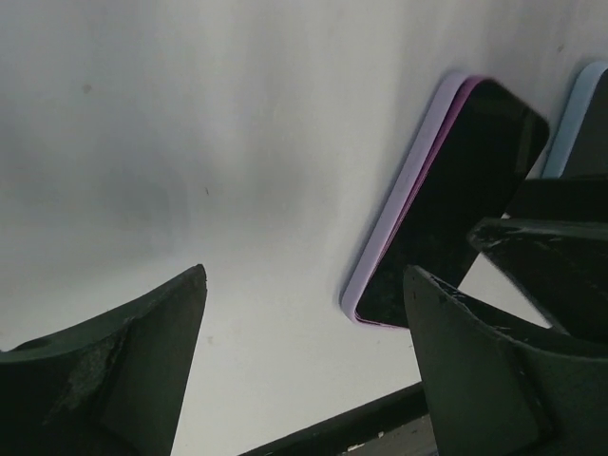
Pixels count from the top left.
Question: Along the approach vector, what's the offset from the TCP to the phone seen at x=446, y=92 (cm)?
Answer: about 9.7 centimeters

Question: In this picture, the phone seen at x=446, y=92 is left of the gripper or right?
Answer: right

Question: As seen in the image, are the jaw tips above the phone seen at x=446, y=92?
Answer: no

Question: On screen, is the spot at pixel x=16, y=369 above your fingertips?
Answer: no

